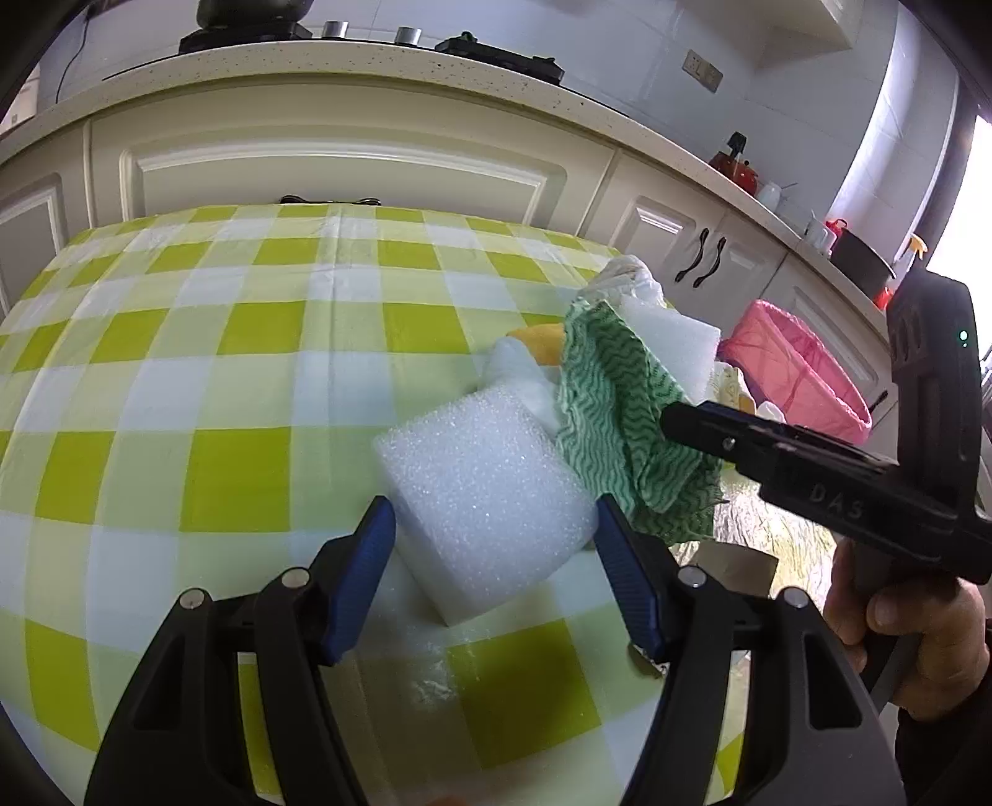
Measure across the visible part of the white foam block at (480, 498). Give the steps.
Actual span ≈ 6.0 cm
Opposite edges: (433, 412), (530, 587)
Span in the image = sqrt((530 - 433)^2 + (587 - 412)^2) = 200 px
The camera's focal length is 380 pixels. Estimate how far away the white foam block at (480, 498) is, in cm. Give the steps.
Depth = focal length * actual span / span in the image = 380 * 6.0 / 200 = 11.4 cm
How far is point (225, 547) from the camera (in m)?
0.13
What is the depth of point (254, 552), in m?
0.13
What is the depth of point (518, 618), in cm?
15.0
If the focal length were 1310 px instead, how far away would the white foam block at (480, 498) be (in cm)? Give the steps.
Depth = focal length * actual span / span in the image = 1310 * 6.0 / 200 = 39.3 cm
